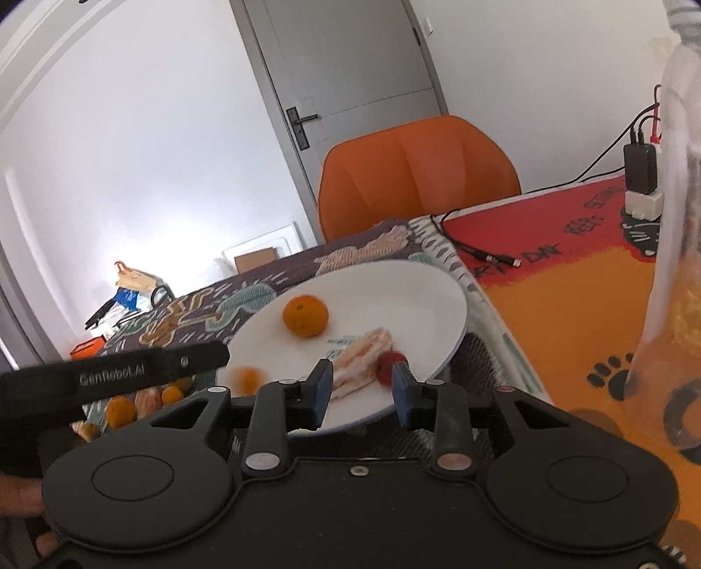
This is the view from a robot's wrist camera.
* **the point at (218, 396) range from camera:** 8cm
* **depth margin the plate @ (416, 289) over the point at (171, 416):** 22cm
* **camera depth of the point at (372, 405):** 21cm
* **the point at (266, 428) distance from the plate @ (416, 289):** 23cm
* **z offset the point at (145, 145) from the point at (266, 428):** 139cm
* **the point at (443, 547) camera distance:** 4cm
